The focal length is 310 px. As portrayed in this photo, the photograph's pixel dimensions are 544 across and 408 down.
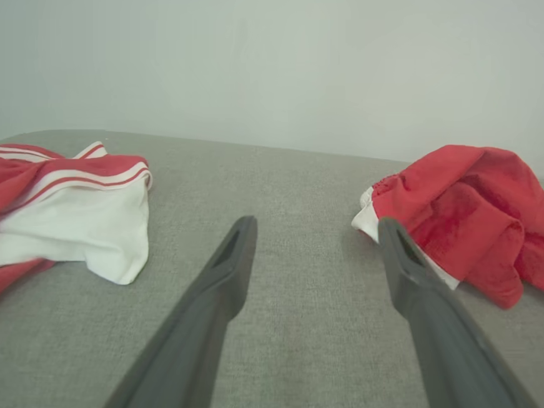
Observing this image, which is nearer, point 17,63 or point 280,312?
point 280,312

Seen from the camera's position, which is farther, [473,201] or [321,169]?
[321,169]

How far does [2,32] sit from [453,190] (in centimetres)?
74.5

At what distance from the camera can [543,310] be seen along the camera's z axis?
0.734 feet

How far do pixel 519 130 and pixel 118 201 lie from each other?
2.644ft

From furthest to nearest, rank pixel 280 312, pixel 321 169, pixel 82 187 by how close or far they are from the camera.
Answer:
pixel 321 169 > pixel 82 187 > pixel 280 312

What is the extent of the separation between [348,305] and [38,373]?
0.20 meters

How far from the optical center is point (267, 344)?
0.19m

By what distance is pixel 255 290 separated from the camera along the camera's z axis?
0.22 meters

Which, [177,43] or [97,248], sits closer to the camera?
[97,248]

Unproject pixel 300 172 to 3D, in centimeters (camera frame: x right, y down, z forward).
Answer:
(3.7, -3.9, 38.0)

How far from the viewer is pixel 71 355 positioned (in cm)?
18.3

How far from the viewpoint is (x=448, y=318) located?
63mm

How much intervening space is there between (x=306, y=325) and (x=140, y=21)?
1.891 feet

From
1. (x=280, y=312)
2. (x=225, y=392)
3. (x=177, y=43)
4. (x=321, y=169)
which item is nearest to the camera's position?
(x=225, y=392)

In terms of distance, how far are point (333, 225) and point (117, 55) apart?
521 mm

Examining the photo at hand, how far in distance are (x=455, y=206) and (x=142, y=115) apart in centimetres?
58.8

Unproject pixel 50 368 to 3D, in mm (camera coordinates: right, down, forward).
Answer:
(-127, 95, 177)

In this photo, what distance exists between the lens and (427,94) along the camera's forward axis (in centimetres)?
59.6

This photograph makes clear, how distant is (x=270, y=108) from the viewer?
614 mm

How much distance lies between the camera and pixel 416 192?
0.746 ft

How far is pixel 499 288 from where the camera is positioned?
214mm

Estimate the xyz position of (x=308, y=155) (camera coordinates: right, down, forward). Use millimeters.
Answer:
(54, -71, 439)
